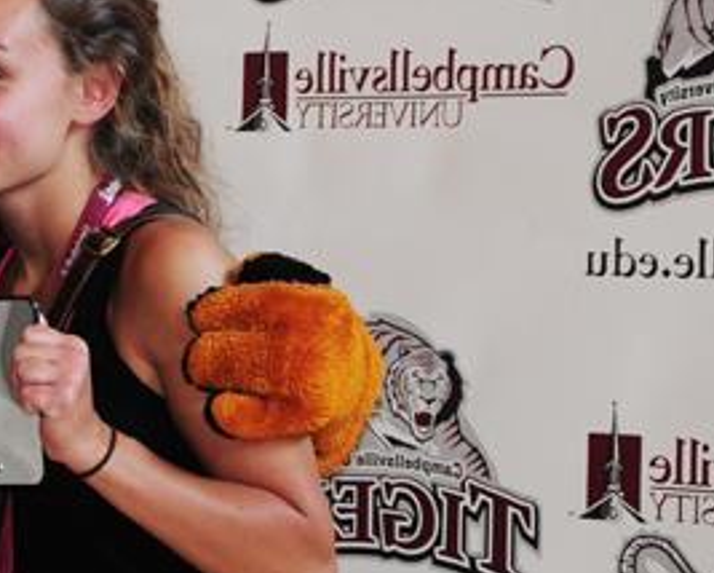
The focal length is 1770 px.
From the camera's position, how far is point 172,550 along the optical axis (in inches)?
55.1

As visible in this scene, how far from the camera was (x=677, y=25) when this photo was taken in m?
1.97

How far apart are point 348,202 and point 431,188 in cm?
10

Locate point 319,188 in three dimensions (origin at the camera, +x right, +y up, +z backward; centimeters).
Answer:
(-4, 11, -208)

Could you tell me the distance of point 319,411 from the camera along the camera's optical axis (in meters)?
1.37

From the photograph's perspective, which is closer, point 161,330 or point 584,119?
point 161,330

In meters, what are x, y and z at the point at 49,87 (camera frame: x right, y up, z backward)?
(-0.26, 0.17, -1.50)

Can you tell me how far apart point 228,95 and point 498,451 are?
1.70 ft

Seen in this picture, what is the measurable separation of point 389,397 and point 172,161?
1.90ft

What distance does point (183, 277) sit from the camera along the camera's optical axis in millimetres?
1403

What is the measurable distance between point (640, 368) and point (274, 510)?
0.71 metres

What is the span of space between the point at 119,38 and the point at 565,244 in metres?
0.67

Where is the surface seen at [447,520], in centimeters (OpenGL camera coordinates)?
(10, -27, -206)

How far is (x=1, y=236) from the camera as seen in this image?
5.61 ft

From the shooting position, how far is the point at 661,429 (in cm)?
199

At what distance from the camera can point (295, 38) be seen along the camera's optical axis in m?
2.07

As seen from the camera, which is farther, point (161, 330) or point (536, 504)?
point (536, 504)

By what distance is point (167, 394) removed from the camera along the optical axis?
142cm

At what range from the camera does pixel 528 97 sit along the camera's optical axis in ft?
6.60

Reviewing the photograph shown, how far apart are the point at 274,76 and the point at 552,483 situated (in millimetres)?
564
